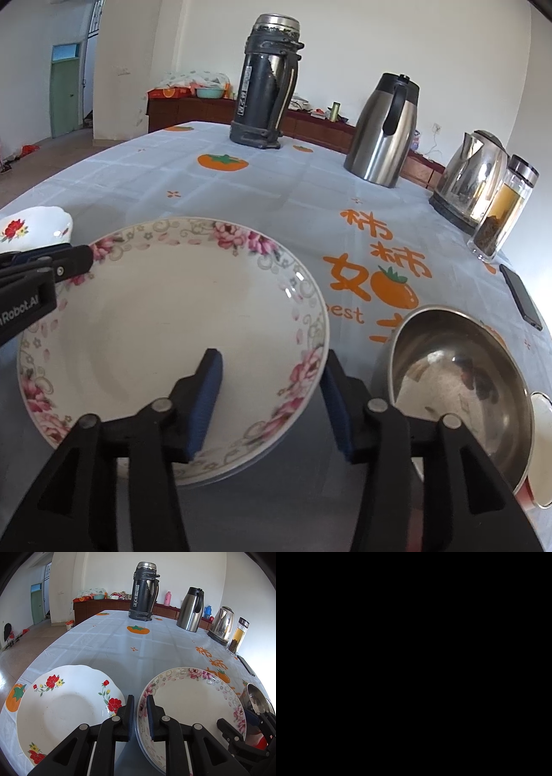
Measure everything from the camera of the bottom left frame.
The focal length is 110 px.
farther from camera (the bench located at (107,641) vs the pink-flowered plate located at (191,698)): The bench.
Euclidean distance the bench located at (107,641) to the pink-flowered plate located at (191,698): 10.0 inches.
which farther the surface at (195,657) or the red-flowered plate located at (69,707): The surface at (195,657).
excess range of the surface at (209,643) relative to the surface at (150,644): 5.2 inches.
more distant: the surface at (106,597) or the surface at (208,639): The surface at (106,597).
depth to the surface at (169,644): 12.7 inches.
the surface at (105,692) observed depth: 5.4 inches.
